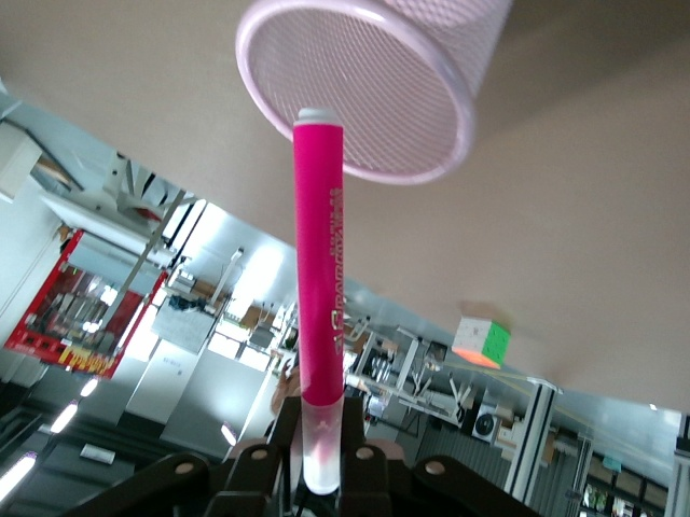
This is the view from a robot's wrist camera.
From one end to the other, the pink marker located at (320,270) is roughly 0.12 m.
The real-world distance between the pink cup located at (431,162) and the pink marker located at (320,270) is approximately 0.08 m.
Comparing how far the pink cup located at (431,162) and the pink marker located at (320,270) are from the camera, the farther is the pink cup.
